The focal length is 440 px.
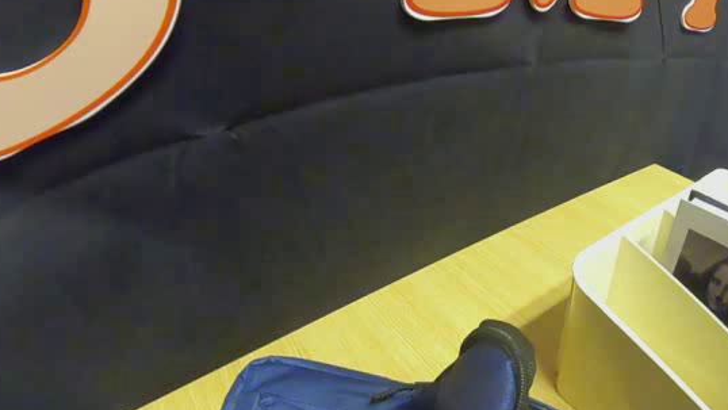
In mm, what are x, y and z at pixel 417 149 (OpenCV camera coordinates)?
(56, -69, 466)

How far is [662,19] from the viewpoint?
507 millimetres

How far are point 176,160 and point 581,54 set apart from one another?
48.7cm

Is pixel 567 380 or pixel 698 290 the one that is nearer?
pixel 698 290

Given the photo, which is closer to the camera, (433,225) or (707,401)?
(707,401)

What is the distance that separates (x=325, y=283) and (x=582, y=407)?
34.4 cm

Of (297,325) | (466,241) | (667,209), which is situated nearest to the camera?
(667,209)

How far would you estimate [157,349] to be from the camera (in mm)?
430

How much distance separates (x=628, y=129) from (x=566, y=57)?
28.3cm

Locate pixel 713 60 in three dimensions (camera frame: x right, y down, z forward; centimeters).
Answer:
(67.9, -40.9, 64.6)

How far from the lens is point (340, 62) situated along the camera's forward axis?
14.23 inches

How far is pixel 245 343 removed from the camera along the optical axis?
1.650 ft

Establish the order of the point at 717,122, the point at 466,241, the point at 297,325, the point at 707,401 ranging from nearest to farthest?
the point at 707,401 → the point at 297,325 → the point at 466,241 → the point at 717,122

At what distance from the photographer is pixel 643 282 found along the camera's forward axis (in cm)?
34.3

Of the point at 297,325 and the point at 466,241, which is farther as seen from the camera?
the point at 466,241

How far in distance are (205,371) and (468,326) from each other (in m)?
0.346

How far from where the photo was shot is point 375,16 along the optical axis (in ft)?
1.128

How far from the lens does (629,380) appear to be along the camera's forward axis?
0.281m

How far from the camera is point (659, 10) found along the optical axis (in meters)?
0.489

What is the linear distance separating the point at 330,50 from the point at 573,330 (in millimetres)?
353

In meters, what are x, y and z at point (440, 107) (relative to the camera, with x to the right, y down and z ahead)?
(0.075, -0.119, 0.444)

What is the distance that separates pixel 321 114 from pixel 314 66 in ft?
0.172

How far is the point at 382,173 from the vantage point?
1.525 feet
